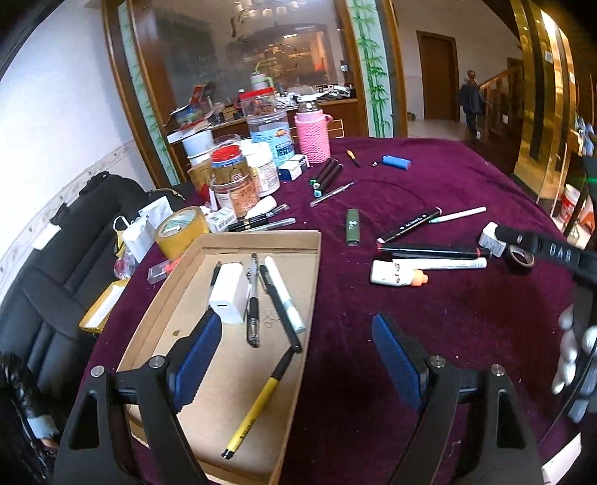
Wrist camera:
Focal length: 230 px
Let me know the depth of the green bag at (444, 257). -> The camera can't see the green bag from here.
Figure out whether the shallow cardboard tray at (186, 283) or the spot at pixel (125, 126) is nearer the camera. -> The shallow cardboard tray at (186, 283) sits closer.
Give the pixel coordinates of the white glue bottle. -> (388, 274)
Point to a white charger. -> (229, 293)
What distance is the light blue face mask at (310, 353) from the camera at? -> I can't answer that: there isn't a light blue face mask in the photo.
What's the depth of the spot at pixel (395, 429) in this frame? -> It's about 14.2 centimetres away.
